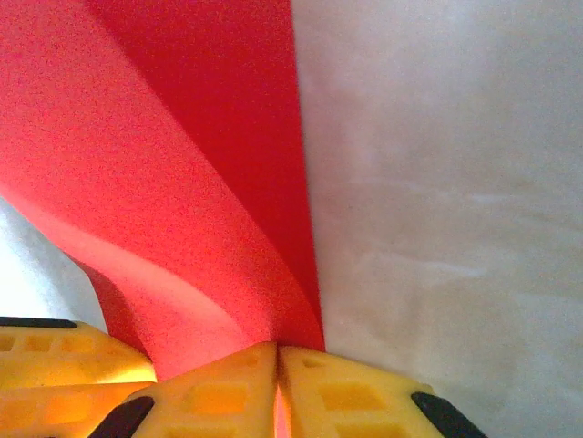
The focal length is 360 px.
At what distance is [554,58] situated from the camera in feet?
0.140

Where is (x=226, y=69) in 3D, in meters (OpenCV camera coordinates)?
(-0.012, -0.028, 0.064)

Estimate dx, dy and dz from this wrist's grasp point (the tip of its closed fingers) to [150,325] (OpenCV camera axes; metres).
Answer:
(-0.048, -0.001, 0.027)

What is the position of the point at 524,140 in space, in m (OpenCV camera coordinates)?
(0.031, -0.011, 0.047)

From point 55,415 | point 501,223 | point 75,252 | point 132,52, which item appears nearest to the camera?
point 501,223

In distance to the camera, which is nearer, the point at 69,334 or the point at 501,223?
the point at 501,223

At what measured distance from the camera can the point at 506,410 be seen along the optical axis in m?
0.061

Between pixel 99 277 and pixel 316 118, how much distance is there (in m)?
0.104

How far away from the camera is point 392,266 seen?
0.064 metres

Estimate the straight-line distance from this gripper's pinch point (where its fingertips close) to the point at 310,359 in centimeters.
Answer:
1.7

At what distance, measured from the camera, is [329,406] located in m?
0.061

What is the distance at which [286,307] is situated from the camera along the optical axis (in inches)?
3.17

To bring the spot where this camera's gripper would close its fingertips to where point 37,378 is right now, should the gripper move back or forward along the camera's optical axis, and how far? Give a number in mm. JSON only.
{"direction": "forward", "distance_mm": 23}

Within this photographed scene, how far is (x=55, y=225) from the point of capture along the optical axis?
128 millimetres

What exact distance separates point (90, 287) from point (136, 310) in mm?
30

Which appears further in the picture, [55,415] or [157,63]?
[55,415]

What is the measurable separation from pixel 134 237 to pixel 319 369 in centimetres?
6.4

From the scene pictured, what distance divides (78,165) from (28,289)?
11.6cm

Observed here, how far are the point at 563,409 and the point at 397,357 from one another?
26 millimetres

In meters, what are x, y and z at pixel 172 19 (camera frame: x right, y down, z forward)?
(-0.022, -0.037, 0.065)

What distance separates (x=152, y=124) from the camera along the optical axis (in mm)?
80

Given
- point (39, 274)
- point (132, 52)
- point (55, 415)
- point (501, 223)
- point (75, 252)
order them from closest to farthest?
1. point (501, 223)
2. point (132, 52)
3. point (55, 415)
4. point (75, 252)
5. point (39, 274)

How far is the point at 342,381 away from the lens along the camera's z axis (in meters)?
0.069

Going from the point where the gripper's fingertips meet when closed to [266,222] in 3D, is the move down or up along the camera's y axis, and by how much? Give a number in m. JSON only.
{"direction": "up", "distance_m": 0.035}

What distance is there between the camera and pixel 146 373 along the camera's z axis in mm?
133

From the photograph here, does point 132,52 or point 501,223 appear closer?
point 501,223
